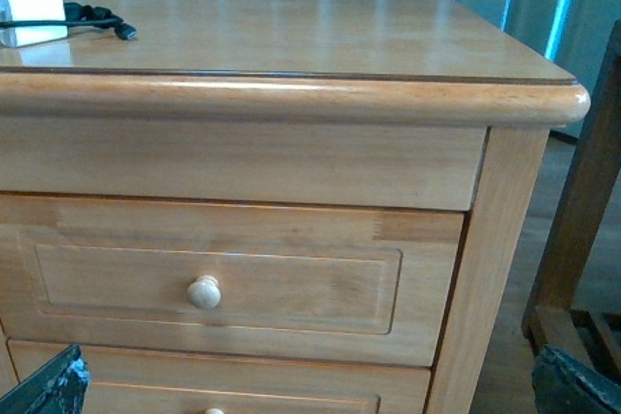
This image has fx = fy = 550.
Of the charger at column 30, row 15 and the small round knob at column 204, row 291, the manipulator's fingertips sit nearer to the small round knob.
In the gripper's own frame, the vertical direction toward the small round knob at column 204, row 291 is down.
